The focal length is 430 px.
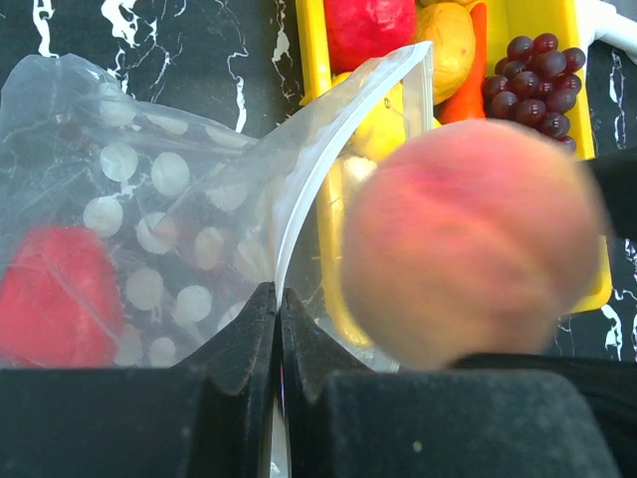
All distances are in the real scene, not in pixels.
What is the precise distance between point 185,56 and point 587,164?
0.289 m

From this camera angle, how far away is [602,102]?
48.0cm

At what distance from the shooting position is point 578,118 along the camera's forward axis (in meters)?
0.378

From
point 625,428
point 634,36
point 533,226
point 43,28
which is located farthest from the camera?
point 634,36

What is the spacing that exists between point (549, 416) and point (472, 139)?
0.322ft

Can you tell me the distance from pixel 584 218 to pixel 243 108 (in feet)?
0.914

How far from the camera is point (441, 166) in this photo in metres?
0.118

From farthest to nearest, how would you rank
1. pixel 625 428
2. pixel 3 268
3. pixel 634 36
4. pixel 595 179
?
pixel 634 36 > pixel 3 268 > pixel 595 179 > pixel 625 428

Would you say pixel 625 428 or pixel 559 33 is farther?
pixel 559 33

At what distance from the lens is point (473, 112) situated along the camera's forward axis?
36.8 centimetres

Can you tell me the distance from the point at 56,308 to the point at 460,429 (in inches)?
12.12

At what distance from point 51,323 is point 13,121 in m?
0.142

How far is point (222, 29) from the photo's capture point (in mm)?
339

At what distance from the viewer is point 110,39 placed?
1.010ft

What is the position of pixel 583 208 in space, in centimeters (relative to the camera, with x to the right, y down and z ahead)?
(6.7, -0.8, 11.3)

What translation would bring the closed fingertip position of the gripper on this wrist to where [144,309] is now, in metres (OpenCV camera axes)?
(-0.108, 0.030, 0.145)

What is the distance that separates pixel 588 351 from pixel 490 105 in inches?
10.47

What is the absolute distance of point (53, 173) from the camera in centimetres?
28.7

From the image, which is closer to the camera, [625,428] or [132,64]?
[625,428]

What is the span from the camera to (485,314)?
0.109 metres

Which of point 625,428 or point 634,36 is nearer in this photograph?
point 625,428

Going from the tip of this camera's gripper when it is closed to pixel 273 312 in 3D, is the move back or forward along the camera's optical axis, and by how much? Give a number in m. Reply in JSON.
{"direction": "back", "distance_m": 0.031}

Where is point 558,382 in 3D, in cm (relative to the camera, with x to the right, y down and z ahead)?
(1.9, 1.1, 3.5)

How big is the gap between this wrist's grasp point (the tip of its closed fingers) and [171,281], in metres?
0.171

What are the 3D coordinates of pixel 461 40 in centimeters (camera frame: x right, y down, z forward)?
(10.9, -15.3, 34.0)

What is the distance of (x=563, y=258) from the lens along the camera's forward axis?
0.111 metres

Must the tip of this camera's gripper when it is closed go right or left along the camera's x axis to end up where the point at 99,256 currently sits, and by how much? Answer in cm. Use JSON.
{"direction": "left", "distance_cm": 13.9}
